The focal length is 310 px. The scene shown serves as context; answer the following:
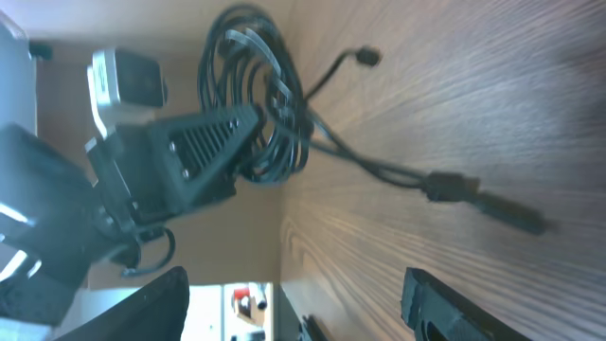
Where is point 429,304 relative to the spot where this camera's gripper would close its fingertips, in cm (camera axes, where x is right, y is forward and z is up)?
(3.3, -1.7, 0.0)

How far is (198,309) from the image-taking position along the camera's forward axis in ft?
7.466

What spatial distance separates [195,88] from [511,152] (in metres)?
0.950

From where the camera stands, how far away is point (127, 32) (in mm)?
910

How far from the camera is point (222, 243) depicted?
972 millimetres

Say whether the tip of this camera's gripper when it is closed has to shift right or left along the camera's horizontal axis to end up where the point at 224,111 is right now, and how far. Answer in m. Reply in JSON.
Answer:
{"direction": "left", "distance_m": 0.049}

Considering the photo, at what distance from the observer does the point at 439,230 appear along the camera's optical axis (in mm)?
246

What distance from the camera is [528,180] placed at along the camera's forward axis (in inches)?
6.75

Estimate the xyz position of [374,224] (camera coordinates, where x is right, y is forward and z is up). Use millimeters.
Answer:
(87, 357, -63)

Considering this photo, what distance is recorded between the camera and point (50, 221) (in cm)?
23.1

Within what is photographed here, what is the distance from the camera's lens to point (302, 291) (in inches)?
27.66

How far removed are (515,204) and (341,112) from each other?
31.0 cm

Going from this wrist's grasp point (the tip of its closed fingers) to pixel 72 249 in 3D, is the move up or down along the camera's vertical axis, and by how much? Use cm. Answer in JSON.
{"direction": "down", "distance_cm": 2.8}

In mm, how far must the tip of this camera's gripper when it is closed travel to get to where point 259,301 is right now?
2162

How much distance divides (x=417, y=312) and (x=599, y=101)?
13.7 centimetres

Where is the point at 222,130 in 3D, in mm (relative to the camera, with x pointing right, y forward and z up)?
(-51, 204, 26)

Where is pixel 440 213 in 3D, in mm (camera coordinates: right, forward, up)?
(112, 244, -35)

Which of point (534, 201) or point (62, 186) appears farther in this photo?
point (62, 186)

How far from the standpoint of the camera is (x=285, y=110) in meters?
0.185

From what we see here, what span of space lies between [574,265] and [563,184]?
4.0 cm

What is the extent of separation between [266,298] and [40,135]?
5.139 feet

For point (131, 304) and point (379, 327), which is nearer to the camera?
point (131, 304)

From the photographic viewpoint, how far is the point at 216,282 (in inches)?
38.15

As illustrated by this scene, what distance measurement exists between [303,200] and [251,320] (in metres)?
1.746

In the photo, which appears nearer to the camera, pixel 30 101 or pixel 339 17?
pixel 339 17

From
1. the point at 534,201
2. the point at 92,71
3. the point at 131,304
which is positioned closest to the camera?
the point at 131,304

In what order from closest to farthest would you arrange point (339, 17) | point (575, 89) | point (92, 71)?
point (575, 89)
point (92, 71)
point (339, 17)
